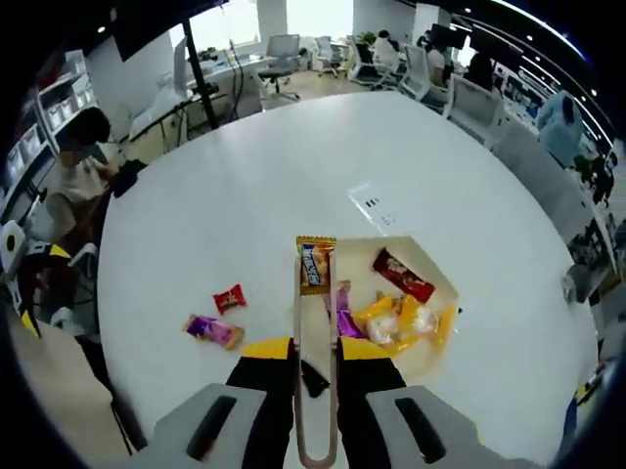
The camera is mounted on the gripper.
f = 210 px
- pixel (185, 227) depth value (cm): 32.3
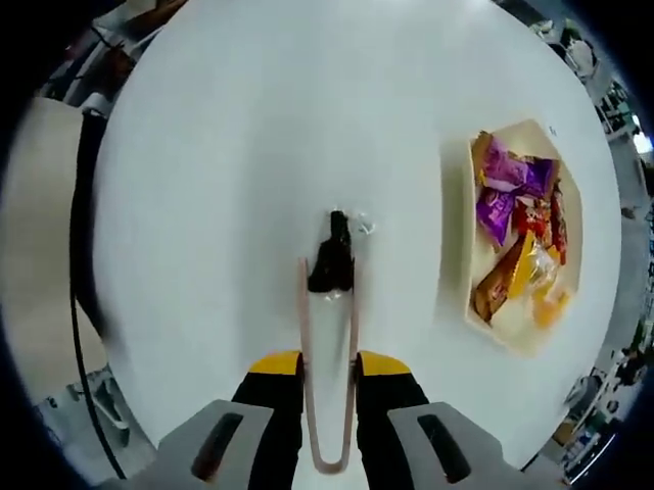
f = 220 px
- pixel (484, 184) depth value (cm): 11.4
